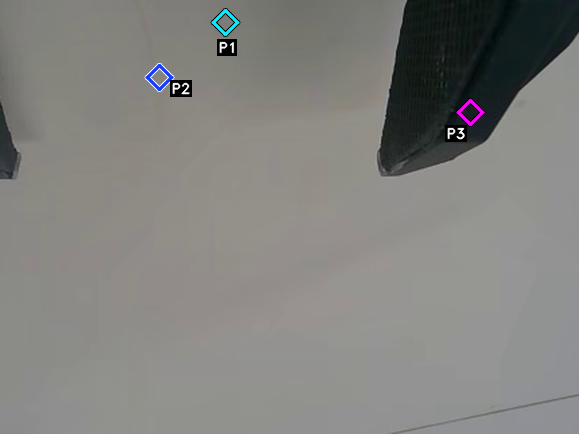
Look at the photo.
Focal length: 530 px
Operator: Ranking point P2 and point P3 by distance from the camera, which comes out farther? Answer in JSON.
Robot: {"value": "point P2"}
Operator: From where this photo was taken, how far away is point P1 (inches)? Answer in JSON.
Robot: {"value_in": 4.1}
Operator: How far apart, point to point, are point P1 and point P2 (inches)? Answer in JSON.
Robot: {"value_in": 0.7}
